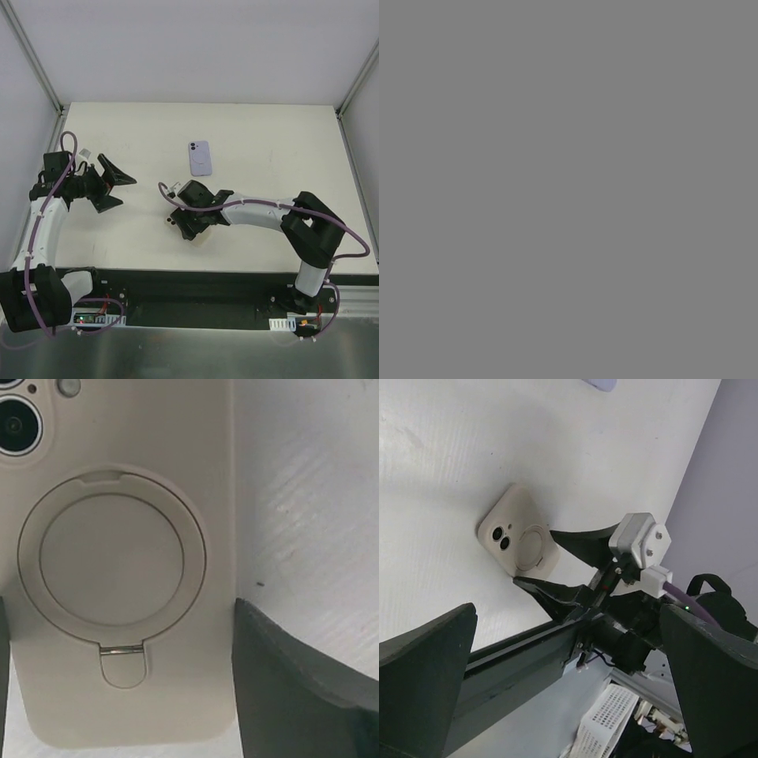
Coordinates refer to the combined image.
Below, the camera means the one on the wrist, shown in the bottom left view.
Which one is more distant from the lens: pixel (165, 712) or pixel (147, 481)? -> pixel (165, 712)
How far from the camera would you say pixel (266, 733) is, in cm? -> 10.7
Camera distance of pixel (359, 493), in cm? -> 14.3
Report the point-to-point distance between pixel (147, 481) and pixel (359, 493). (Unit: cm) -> 6.6
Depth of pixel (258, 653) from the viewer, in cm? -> 11.2
